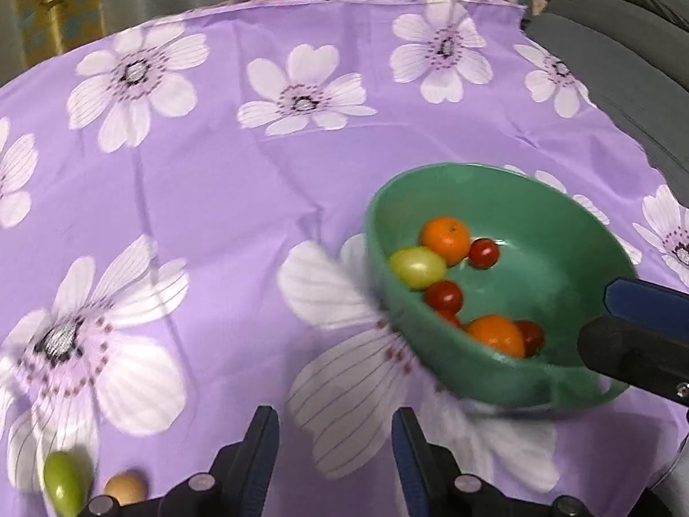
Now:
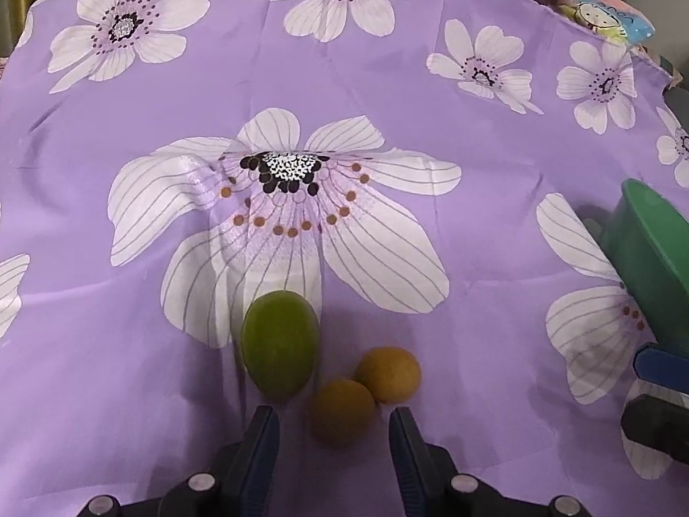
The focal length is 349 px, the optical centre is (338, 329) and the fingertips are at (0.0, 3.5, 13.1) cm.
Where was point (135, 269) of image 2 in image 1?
[2, 445]
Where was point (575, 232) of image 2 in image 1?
[323, 282]
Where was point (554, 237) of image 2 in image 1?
[299, 298]
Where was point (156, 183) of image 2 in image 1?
out of view
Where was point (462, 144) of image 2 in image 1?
[238, 215]
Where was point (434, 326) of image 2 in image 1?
[172, 440]
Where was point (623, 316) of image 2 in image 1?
[385, 362]
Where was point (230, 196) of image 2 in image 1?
[33, 380]
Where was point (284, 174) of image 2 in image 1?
[57, 350]
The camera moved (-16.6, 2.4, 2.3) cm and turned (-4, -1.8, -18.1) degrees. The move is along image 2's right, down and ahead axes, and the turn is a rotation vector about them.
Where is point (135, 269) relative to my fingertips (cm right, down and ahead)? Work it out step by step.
In image 1: (2, 445)
Lens distortion: too large to triangulate
Depth ≈ 15.0 cm
Right of the camera ≈ -10.1 cm
Down from the camera ≈ -3.0 cm
Offset = (right, down, depth) − fingertips = (-10.1, -3.0, 15.0) − (0.0, 3.5, 13.1) = (-10.1, -6.5, 1.9) cm
Between the fingers? no
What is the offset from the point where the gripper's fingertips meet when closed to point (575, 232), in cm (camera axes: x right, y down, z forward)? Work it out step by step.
In image 1: (323, 282)
Lens distortion: too large to triangulate
Depth ≈ 20.7 cm
Right of the camera ≈ 17.5 cm
Down from the camera ≈ -7.1 cm
Offset = (right, down, depth) − fingertips = (17.5, -7.1, 20.7) − (0.0, 3.5, 13.1) = (17.5, -10.6, 7.6) cm
Between the fingers? no
